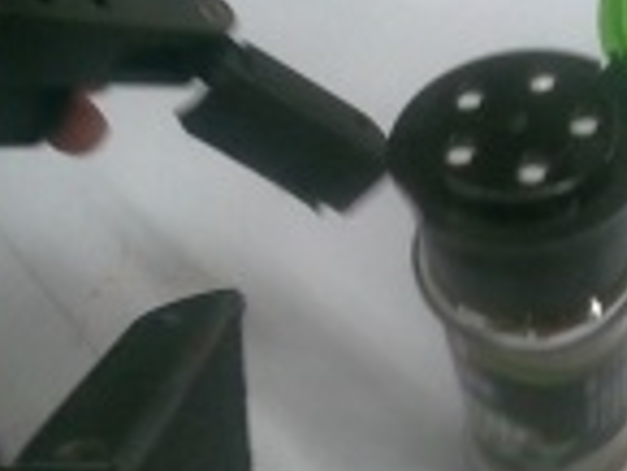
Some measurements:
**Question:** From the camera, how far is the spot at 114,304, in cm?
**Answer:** roughly 27.9 centimeters

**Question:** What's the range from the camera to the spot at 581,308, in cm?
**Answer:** roughly 14.5 centimeters

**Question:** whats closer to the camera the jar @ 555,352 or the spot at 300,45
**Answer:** the jar @ 555,352

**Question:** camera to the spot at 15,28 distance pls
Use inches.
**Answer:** roughly 6.5 inches

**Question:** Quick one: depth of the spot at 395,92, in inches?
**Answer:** roughly 12.1 inches

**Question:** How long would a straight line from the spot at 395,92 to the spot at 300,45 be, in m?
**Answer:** roughly 0.044 meters

